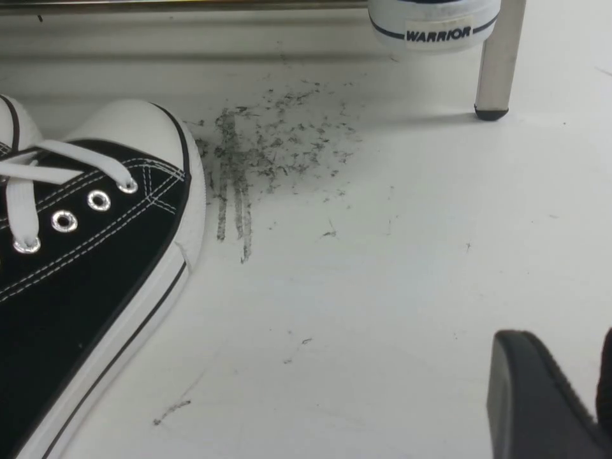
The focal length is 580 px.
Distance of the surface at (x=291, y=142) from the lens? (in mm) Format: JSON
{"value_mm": 391}
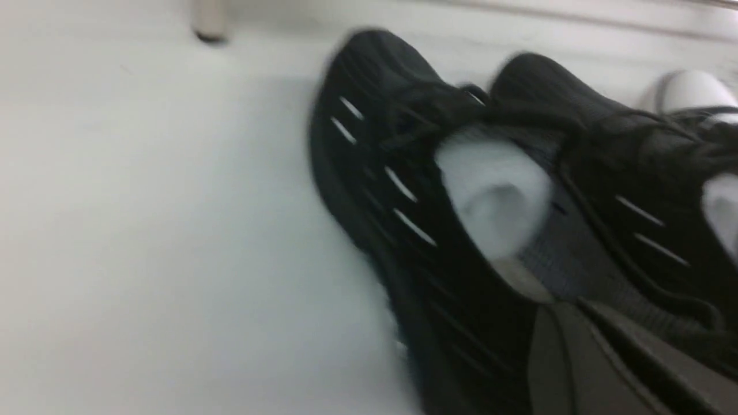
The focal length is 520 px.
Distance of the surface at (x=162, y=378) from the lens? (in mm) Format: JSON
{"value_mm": 220}
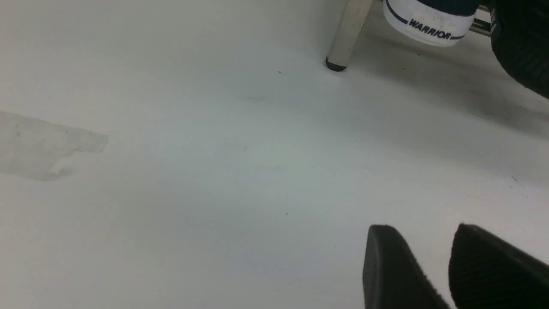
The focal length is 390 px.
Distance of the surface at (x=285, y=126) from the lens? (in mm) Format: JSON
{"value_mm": 303}
